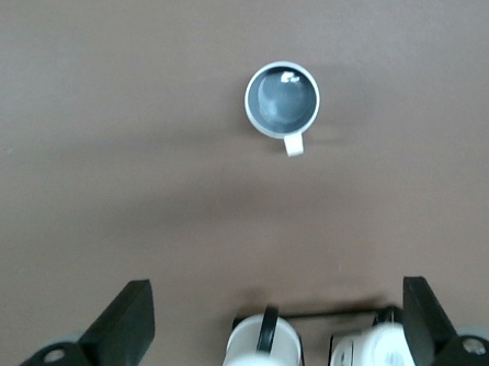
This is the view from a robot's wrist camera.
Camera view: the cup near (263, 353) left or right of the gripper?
left
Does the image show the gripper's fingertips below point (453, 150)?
yes
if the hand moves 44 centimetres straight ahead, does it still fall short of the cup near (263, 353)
no
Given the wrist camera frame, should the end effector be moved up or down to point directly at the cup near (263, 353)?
down
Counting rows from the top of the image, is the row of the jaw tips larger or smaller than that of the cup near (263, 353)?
smaller
